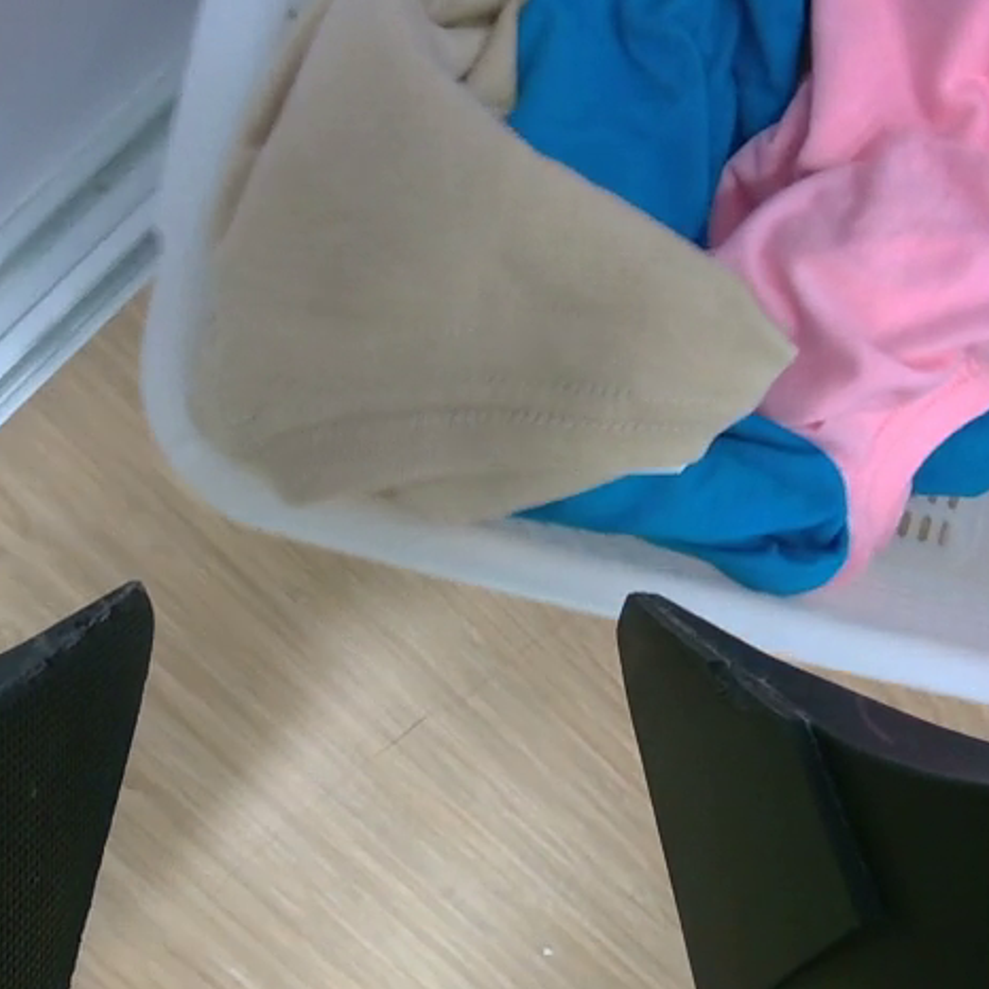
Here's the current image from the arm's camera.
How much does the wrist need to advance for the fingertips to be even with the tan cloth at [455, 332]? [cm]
5.3cm.
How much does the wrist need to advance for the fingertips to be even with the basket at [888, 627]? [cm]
3.6cm.
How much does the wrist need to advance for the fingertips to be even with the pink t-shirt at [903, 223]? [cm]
11.4cm.
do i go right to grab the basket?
Yep.
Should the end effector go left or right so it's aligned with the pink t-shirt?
Right.
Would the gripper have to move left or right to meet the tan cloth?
Right.
